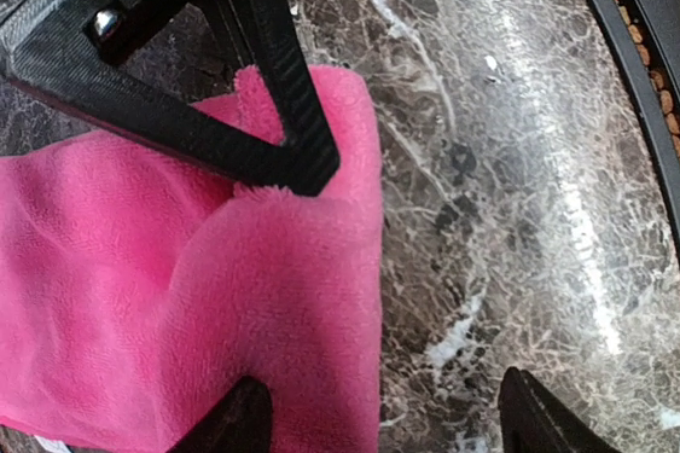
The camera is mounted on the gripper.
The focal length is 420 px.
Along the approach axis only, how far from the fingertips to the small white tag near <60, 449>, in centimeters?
1.0 cm
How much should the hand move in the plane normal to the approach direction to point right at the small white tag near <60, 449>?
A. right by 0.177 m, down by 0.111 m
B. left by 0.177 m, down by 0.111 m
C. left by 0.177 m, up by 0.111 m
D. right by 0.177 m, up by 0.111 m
B
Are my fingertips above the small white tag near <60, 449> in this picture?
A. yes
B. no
A
